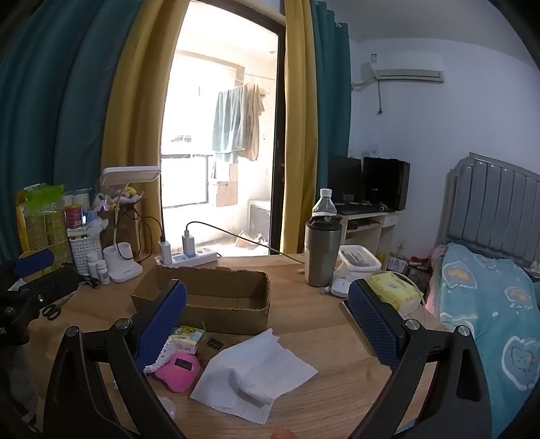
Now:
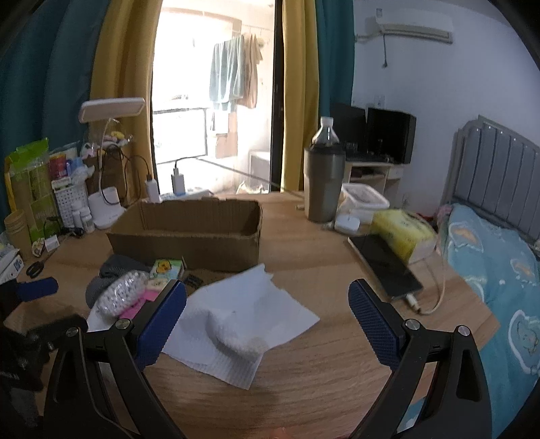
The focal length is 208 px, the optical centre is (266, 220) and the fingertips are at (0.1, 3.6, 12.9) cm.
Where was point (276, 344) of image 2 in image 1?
[284, 392]
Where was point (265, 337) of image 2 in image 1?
[276, 387]
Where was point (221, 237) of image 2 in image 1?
[238, 309]
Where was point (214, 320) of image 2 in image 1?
[237, 375]
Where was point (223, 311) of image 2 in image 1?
[243, 369]
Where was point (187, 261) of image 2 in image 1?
[207, 325]
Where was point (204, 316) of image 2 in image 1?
[228, 372]
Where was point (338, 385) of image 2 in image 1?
[332, 419]
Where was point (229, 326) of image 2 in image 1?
[248, 379]
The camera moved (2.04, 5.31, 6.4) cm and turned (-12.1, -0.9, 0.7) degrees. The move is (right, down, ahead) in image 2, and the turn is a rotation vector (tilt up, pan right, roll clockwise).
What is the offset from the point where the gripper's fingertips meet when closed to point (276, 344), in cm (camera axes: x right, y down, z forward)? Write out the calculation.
Same point in image 1: (284, 392)
Lens distortion: too large to triangulate
Depth by eye: about 18.9 cm
Right of the camera: about 1.0 cm
Down from the camera: about 12.9 cm
From the fingertips = (right, down, depth) - fingertips = (1.0, 12.9, 18.9) - (0.1, 3.6, 12.9) = (0.9, 9.3, 6.0) cm
Would the fingertips close on that exact spot? no
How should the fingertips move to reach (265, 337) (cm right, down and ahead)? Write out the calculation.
Same point in image 1: (276, 387)
Lens distortion: too large to triangulate
Depth by eye: about 19.1 cm
Right of the camera: about -0.2 cm
Down from the camera: about 12.1 cm
From the fingertips = (right, down, depth) - fingertips = (-0.2, 12.1, 19.1) - (0.1, 3.6, 12.9) = (-0.3, 8.5, 6.2) cm
Would the fingertips close on that exact spot? no
